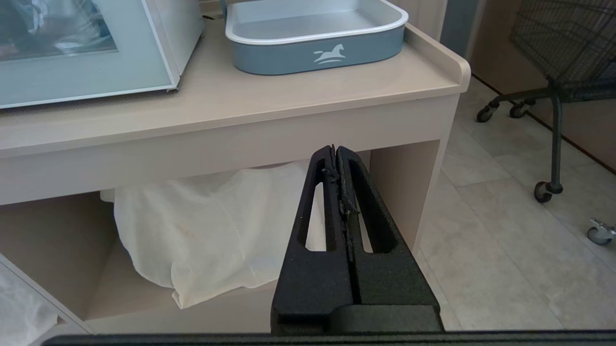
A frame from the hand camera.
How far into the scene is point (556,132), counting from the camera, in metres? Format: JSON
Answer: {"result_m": 1.268}
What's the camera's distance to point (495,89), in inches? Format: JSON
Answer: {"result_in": 83.8}
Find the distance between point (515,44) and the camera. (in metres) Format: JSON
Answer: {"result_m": 1.591}
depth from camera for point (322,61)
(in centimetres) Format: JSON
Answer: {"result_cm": 54.7}
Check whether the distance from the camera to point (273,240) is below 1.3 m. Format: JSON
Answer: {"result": true}
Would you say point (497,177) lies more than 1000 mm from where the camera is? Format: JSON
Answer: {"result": true}
